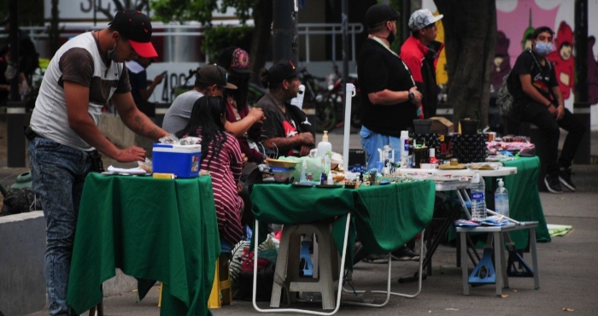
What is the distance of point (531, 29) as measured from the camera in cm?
4959

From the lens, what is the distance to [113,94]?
13.2 metres

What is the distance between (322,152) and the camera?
14922 mm

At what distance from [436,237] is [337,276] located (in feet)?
4.46

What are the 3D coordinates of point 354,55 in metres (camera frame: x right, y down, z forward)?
(1.38, -2.55, 56.50)

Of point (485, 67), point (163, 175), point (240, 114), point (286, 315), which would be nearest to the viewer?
point (163, 175)

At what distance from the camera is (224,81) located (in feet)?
52.6

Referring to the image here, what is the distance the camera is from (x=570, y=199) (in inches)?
1041

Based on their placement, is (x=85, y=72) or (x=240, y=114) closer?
(x=85, y=72)

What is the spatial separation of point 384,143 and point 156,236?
6.24 m

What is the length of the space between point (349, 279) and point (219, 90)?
1631mm

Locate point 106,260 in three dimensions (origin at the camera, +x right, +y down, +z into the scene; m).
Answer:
(-1.03, 0.55, 12.12)

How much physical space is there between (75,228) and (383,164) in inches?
146

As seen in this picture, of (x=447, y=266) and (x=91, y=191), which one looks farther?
(x=447, y=266)

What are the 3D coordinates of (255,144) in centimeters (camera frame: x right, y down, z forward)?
(-33, -10, 1753)

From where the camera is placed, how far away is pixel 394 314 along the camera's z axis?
14.4m

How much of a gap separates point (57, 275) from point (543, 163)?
1574 centimetres

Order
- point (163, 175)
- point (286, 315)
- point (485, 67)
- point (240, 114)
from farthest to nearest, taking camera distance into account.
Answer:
point (485, 67)
point (240, 114)
point (286, 315)
point (163, 175)

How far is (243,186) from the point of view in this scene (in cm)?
1672

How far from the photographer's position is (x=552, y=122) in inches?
1048

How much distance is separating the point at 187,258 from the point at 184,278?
0.16 metres

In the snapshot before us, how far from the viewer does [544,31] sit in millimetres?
25844

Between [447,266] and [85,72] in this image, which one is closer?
[85,72]
